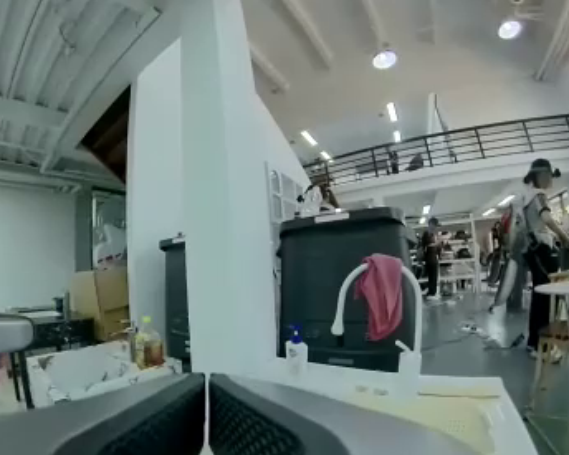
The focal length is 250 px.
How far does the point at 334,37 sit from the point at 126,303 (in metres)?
6.115

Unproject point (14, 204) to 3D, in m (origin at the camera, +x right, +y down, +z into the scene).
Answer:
(-3.537, -0.439, 2.103)

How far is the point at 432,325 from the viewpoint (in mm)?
2931

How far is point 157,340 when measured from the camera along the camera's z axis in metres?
0.737

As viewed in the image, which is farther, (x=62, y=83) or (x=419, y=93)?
(x=419, y=93)

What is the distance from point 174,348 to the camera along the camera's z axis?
3.929 ft

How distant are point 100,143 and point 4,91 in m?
1.214

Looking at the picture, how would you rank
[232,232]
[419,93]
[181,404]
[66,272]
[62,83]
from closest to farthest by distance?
[181,404], [232,232], [62,83], [66,272], [419,93]

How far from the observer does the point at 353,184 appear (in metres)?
6.045

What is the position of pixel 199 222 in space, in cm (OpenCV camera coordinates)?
(-27.4, -2.0, 78.0)

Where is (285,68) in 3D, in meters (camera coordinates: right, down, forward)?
(0.181, -3.778, 5.633)

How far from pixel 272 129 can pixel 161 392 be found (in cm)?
353.7

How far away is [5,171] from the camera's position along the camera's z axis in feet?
6.498

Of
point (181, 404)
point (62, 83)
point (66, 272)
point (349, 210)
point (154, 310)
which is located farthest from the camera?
point (66, 272)

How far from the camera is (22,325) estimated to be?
0.109 metres

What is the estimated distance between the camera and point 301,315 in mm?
1014

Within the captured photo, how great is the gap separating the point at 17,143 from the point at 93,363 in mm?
3154

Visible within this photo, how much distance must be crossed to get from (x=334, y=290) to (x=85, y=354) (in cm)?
107.9

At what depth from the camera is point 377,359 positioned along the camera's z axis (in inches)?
34.60

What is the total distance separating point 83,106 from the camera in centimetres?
164.7

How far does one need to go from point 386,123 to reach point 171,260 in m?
6.029

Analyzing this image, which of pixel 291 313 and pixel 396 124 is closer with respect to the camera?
pixel 291 313
